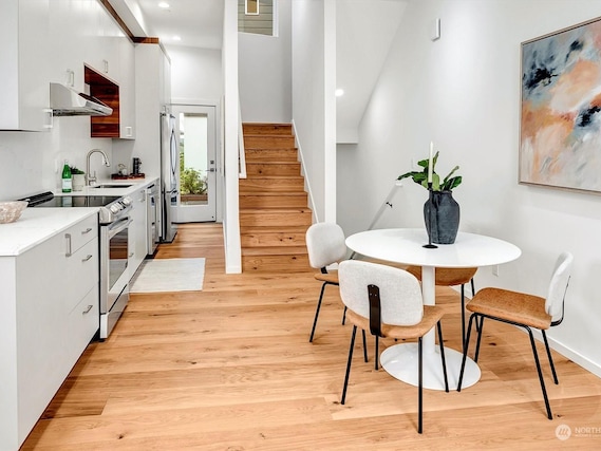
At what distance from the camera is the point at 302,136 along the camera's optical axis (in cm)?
607

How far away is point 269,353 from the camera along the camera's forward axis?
2944mm

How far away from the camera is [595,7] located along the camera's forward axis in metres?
2.62

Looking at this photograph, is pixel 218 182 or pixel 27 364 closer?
pixel 27 364

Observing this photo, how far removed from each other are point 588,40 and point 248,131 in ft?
15.4

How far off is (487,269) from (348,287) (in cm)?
207

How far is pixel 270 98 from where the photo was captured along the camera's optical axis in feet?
24.9

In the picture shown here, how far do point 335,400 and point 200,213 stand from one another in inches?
259

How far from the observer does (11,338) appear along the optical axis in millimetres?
1793

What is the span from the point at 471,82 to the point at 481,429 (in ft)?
9.05

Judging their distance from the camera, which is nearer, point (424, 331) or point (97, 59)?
point (424, 331)

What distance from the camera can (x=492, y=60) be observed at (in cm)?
360

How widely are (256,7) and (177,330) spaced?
5.95 metres

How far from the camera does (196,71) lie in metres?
8.15

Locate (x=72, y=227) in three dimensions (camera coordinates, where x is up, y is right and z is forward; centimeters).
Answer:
(-1, -119, 250)

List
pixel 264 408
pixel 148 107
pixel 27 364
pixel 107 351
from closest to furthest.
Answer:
pixel 27 364
pixel 264 408
pixel 107 351
pixel 148 107

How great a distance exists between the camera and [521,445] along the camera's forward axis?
6.58 feet

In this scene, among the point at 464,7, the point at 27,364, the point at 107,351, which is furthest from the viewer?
the point at 464,7

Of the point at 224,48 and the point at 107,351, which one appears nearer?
the point at 107,351

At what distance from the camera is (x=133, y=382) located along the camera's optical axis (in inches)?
100

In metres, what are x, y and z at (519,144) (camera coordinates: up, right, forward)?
(0.55, 1.48, 3.28)

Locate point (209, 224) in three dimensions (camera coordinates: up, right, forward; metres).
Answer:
(0.02, -1.59, 8.41)

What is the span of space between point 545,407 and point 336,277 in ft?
4.37
